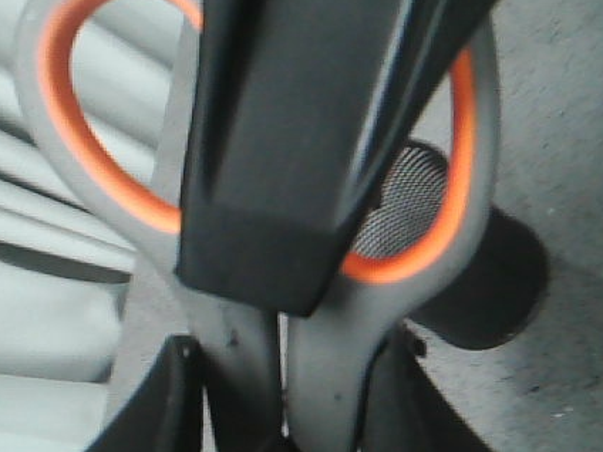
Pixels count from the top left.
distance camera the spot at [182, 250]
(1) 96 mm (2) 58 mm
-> 1
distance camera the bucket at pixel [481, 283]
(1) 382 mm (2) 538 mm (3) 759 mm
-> 1
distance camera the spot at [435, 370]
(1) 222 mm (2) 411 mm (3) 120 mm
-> 2
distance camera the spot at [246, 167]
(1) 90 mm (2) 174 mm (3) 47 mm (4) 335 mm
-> 1
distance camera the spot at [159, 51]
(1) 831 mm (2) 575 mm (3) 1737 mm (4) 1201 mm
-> 1
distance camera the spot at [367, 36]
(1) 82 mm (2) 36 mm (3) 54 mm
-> 1
